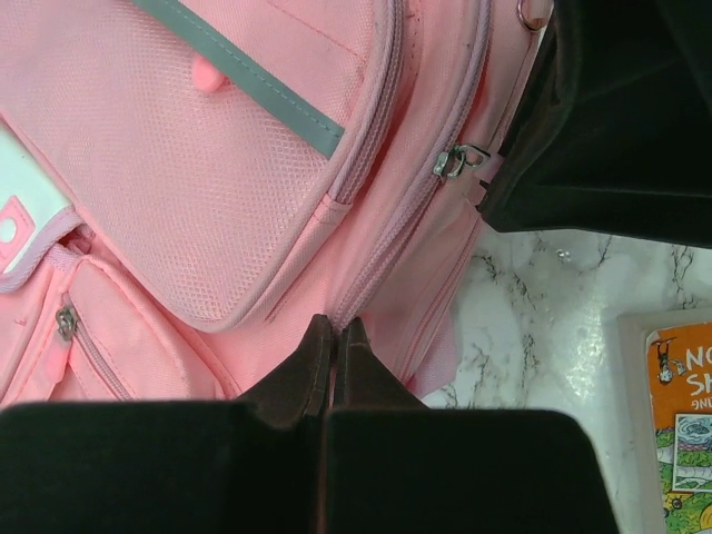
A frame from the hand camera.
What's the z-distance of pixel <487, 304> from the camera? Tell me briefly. Roughly 25.4 centimetres from the viewpoint.
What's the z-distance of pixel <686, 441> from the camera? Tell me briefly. Roughly 20.5 centimetres from the viewpoint.
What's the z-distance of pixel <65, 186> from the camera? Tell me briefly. Roughly 19.5 centimetres from the viewpoint.
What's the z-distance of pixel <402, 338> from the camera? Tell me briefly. Roughly 18.8 centimetres from the viewpoint.
